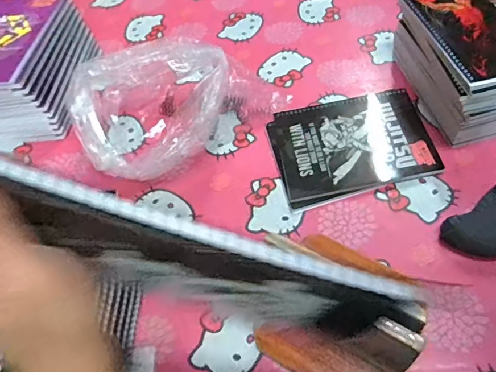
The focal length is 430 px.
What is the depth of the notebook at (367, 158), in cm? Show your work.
Opposite edges: (276, 163), (423, 124)
Actual size ≈ 20.5 cm
Apparent size = sqrt((423 - 276)^2 + (163 - 124)^2) = 152 px
Depth = focal length * actual size / apparent size = 430 * 20.5 / 152 = 58.0 cm
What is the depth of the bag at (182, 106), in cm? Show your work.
Opposite edges: (95, 169), (268, 83)
Actual size ≈ 26.1 cm
Apparent size = sqrt((268 - 95)^2 + (169 - 83)^2) = 193 px
Depth = focal length * actual size / apparent size = 430 * 26.1 / 193 = 58.2 cm
